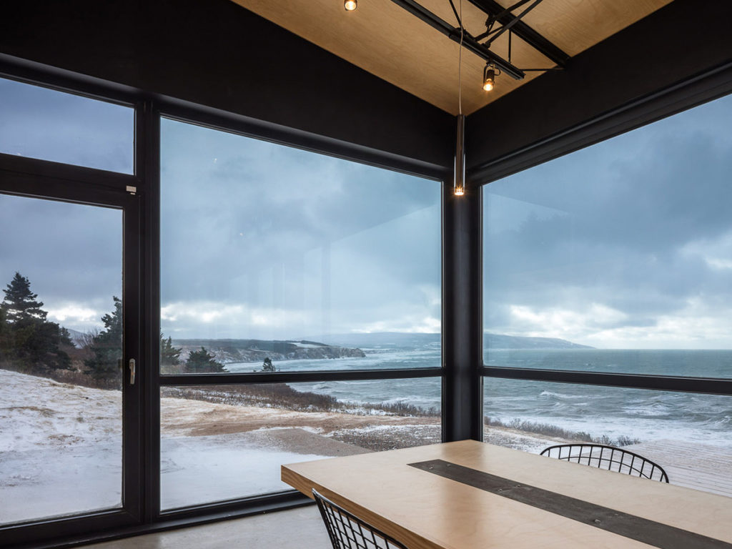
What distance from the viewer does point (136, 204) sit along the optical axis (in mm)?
3410

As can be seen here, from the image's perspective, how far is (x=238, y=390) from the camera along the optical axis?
3.73 metres

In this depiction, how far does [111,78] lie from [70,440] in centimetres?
212

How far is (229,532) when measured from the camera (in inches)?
129

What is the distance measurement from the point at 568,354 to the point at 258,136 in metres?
2.79

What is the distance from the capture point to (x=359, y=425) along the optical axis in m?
4.27

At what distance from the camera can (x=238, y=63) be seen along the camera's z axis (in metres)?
3.69

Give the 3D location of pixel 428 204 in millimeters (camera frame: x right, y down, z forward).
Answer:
(568, -633, 4902)

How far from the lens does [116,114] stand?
3.39m

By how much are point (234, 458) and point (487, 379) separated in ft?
7.28

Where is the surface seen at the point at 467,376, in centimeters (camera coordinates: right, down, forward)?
(89, 90, 477)

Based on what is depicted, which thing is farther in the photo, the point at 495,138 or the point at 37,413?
the point at 495,138

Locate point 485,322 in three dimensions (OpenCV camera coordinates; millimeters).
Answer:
(1051, 423, 4738)

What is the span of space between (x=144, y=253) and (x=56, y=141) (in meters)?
0.81

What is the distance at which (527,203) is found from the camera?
443cm

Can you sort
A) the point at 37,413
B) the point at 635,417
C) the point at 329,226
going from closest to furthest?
1. the point at 37,413
2. the point at 635,417
3. the point at 329,226

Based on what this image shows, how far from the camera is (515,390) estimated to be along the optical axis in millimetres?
4391

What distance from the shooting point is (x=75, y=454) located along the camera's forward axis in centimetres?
308

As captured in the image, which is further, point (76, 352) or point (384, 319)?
point (384, 319)

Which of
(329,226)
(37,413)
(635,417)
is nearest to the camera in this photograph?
(37,413)

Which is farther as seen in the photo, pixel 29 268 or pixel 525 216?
pixel 525 216

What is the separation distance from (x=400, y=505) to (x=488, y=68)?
2.33 meters

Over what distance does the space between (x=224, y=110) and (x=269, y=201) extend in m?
0.71
